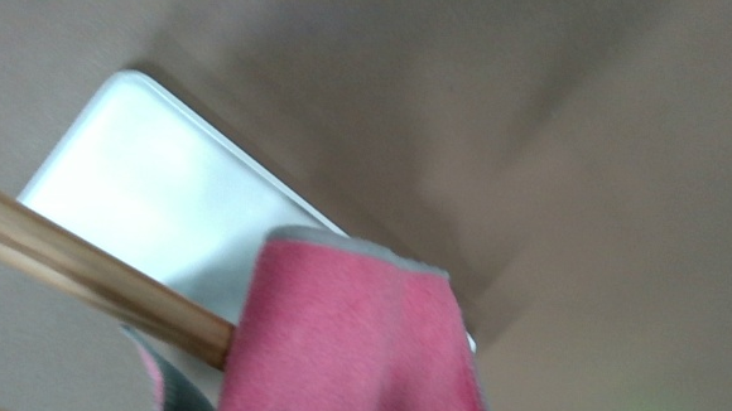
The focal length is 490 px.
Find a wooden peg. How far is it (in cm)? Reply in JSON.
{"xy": [90, 274], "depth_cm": 12.7}
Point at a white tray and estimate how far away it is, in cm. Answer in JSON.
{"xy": [140, 185], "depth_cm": 21.0}
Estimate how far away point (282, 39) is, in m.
0.20
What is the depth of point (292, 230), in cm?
15.9
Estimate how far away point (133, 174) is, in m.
0.21
